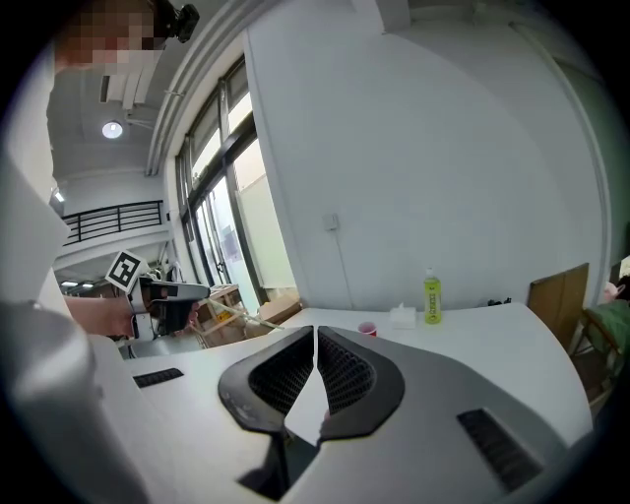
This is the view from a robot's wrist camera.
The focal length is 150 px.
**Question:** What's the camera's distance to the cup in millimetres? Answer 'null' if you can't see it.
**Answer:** Its depth is about 486 mm.

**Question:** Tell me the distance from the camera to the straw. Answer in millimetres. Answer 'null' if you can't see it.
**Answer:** null

